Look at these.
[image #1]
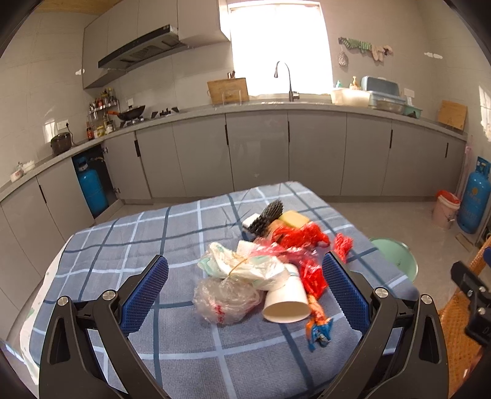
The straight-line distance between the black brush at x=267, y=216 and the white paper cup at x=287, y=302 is 22.0 centimeters.
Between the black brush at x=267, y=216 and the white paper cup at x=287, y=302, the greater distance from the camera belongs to the black brush.
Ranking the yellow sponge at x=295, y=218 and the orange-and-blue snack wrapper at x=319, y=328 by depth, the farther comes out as the yellow sponge.
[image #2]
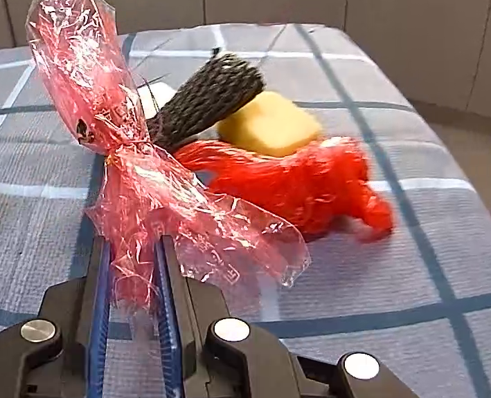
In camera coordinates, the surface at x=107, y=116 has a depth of 13.8 centimeters.
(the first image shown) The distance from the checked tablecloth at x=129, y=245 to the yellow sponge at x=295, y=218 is 45.3 centimeters.
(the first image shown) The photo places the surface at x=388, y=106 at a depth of 101.1 centimeters.
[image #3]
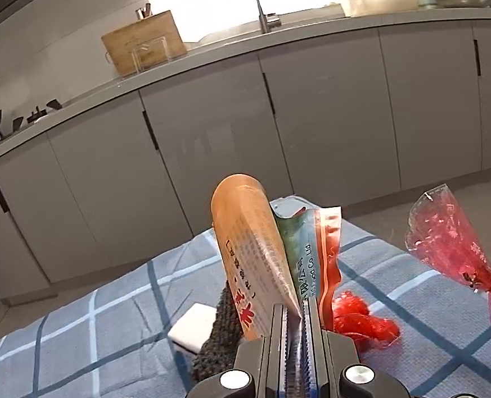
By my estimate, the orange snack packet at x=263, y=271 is 13.3 centimeters from the camera.
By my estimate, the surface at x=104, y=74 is 163.0 centimeters from the camera.
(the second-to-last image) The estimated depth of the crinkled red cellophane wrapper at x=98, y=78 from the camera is 13.9 centimeters.
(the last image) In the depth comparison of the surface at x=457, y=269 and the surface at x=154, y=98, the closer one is the surface at x=457, y=269.
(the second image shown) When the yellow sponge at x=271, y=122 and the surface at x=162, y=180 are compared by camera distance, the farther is the yellow sponge at x=271, y=122.
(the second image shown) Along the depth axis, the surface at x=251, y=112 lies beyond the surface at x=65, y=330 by 22.4 centimeters.
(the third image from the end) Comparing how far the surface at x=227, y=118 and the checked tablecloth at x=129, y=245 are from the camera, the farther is the surface at x=227, y=118.
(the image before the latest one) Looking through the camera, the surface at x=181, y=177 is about 13.6 centimeters away.
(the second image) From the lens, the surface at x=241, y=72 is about 28.6 centimeters away.
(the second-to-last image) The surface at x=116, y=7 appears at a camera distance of 125.2 centimeters.
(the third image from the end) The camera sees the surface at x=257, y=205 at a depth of 57.6 centimeters.
